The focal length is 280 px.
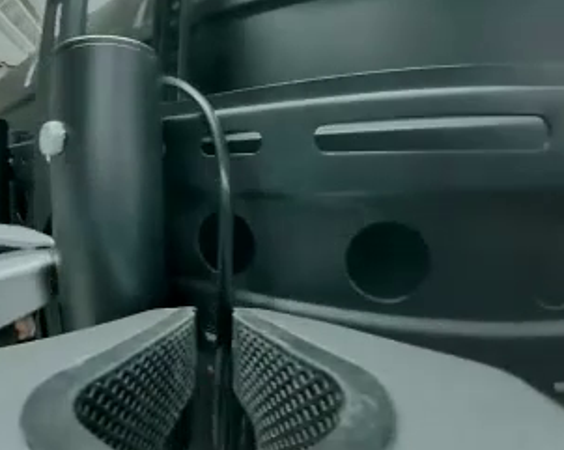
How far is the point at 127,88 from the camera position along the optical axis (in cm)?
9.1

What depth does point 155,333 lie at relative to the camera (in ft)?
0.29

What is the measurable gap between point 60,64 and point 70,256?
0.292 feet

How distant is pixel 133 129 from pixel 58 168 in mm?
42

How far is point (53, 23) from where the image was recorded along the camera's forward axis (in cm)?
11.8

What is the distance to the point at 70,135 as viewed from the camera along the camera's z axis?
0.312ft

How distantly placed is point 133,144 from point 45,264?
0.232ft

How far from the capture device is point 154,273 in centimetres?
12.3

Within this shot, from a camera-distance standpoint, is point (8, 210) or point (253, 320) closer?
point (253, 320)

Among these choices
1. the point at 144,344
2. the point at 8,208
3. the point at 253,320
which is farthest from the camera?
the point at 8,208

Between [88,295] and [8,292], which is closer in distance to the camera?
[8,292]

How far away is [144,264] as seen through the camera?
4.73 inches

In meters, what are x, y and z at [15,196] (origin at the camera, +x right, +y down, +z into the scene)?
(-0.250, -0.016, 0.196)

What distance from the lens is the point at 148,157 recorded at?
0.374ft

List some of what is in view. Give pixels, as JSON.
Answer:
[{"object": "cable", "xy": [225, 187]}]

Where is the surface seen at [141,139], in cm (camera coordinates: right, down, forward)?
(-5.8, -3.5, 10.4)

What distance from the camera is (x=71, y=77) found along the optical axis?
8.9cm
